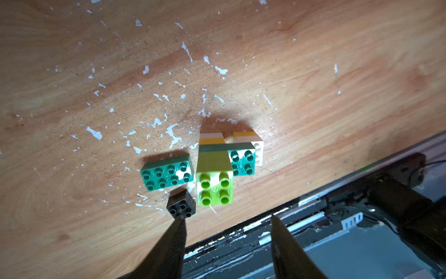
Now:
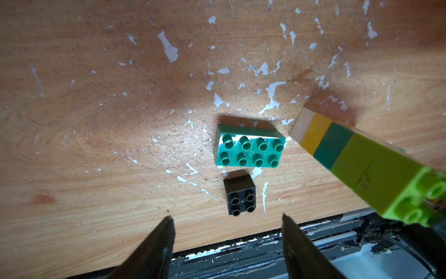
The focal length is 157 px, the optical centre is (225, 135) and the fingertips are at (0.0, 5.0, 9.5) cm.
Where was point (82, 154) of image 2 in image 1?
[73, 205]
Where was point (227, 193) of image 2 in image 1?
[167, 207]
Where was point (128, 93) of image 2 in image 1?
[84, 164]
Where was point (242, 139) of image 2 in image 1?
[155, 170]
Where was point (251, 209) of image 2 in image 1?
[188, 215]
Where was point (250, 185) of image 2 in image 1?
[185, 197]
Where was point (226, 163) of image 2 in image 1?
[151, 189]
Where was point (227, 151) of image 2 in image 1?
[151, 180]
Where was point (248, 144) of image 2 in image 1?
[158, 173]
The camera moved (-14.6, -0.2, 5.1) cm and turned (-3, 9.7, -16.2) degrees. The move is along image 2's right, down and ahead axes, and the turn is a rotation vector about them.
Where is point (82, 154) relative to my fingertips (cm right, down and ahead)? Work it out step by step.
Same point in image 1: (73, 205)
Lens distortion: small
With the camera's turn undone = (73, 205) rotated by (3, -9.7, 16.2) degrees = (-2, 152)
Disparity in x = -2 - 82 = -84 px
Pixels from centre = -2 - 225 = -227 px
Depth = (focal length · move right - pixels from centre · move ahead) / disparity = (157 · (-14.6) - (-227) · 5.1) / (-84) = (-2292.2 - (-1157.7)) / (-84) = -1134.5 / (-84) = 13.5 cm
Right of the camera = (x - centre x) · depth / focal length = (82 - 225) · 13.5 / 157 = -12.3 cm
Down from the camera = (y - centre y) · depth / focal length = (154 - 135) · 13.5 / 157 = 1.6 cm
Offset = (right, down, depth) - fingertips = (-12.3, 1.6, 13.5) - (0.0, 5.0, 9.5) = (-12.3, -3.4, 4.0) cm
Would the fingertips close on that exact spot? no
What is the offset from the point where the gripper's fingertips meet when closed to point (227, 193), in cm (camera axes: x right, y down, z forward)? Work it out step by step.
Same point in image 1: (167, 207)
Lens distortion: small
With the camera's turn undone = (167, 207) rotated by (3, -9.7, 16.2) degrees = (118, 179)
Disparity in x = 118 - 227 = -109 px
Pixels from centre = 118 - 225 = -107 px
Depth = (focal length · move right - pixels from centre · move ahead) / disparity = (157 · (-14.6) - (-107) · 5.1) / (-109) = (-2292.2 - (-545.7)) / (-109) = -1746.5 / (-109) = 16.0 cm
Right of the camera ≈ 0.2 cm
Down from the camera ≈ 5.5 cm
Offset = (right, down, depth) - fingertips = (0.2, 5.5, 16.0) - (0.0, 5.0, 9.5) = (0.2, 0.5, 6.5) cm
Would the fingertips close on that exact spot? no
